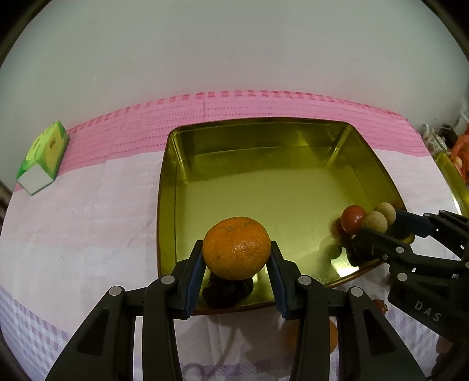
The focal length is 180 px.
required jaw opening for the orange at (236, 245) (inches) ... 1.6
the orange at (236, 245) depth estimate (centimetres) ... 9.3
